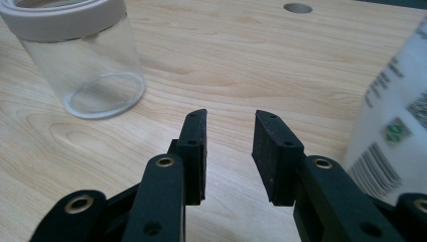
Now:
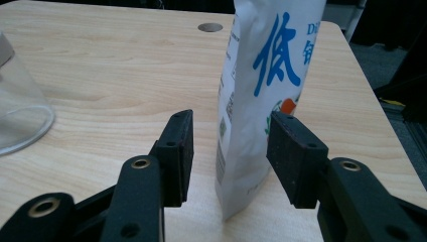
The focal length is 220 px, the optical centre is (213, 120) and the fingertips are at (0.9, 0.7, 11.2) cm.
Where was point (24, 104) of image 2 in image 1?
[115, 69]
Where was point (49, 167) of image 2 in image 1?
[145, 140]
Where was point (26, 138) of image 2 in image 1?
[120, 105]
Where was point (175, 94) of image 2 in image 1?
[271, 78]
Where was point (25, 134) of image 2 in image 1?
[119, 101]
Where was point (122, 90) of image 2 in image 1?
[211, 66]
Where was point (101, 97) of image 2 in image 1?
[189, 71]
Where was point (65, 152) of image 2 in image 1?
[160, 126]
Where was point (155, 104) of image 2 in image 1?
[250, 86]
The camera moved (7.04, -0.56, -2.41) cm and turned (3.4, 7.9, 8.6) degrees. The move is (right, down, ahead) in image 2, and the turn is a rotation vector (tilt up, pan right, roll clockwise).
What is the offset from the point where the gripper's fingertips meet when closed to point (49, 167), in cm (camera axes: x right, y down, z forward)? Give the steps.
Match in image 1: (145, 140)
Lens distortion: small
Without the rotation = (145, 140) rotated by (-3.4, -7.9, -8.6) degrees = (114, 168)
Parallax in x = 114 - 49 = 65 px
Pixels from centre = 114 - 213 = -99 px
Depth = (focal length · move right - pixels from centre · move ahead) / parallax = (220 · 7.04 - (-99) · (-2.41)) / 65 = (1548.8 - 238.59) / 65 = 1310.21 / 65 = 20.2 cm
Right of the camera ≈ -15.2 cm
Down from the camera ≈ 4.4 cm
Offset = (right, down, depth) - fingertips = (-15.2, 4.4, 20.2) - (0.9, 0.7, 11.2) = (-16.1, 3.7, 9.0) cm
Between the fingers? no
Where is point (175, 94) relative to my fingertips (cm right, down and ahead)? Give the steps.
Match in image 1: (271, 78)
Lens distortion: small
Without the rotation = (271, 78) rotated by (-3.4, -7.9, -8.6) degrees = (234, 87)
Parallax in x = 234 - 175 = 59 px
Pixels from centre = 234 - 213 = 21 px
Depth = (focal length · move right - pixels from centre · move ahead) / parallax = (220 · 7.04 - 21 · (-2.41)) / 59 = (1548.8 - (-50.61)) / 59 = 1599.41 / 59 = 27.1 cm
Right of the camera = (x - centre x) · depth / focal length = (175 - 213) · 27.1 / 220 = -4.7 cm
Down from the camera = (y - centre y) · depth / focal length = (94 - 120) · 27.1 / 220 = -3.2 cm
Offset = (right, down, depth) - fingertips = (-4.7, -3.2, 27.1) - (0.9, 0.7, 11.2) = (-5.6, -3.9, 15.9) cm
Between the fingers? no
